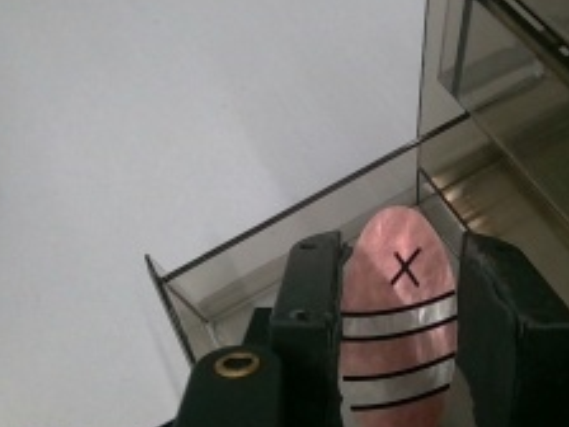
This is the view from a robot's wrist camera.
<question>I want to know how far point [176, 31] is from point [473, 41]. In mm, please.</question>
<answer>125</answer>
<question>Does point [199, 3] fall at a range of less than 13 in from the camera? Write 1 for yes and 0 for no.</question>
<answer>1</answer>
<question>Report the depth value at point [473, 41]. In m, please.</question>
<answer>0.10</answer>
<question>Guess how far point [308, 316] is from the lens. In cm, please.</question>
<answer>7</answer>
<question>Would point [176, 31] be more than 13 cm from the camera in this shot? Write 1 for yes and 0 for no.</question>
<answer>1</answer>
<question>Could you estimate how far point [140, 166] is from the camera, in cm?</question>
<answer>17</answer>
